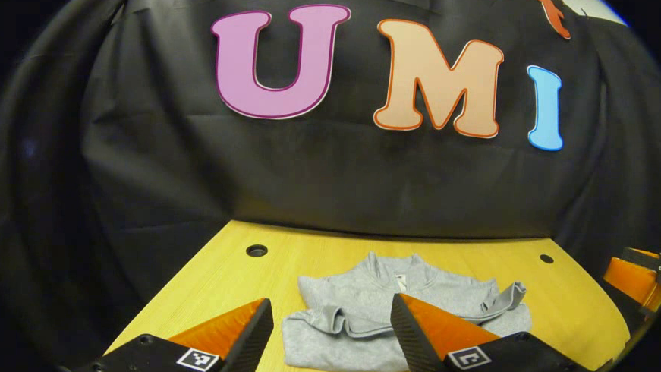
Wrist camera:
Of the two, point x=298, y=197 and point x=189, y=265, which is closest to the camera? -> It looks like point x=189, y=265 is nearer.
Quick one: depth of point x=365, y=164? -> It's 0.531 metres away.
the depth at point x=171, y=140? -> It's roughly 0.520 metres from the lens.
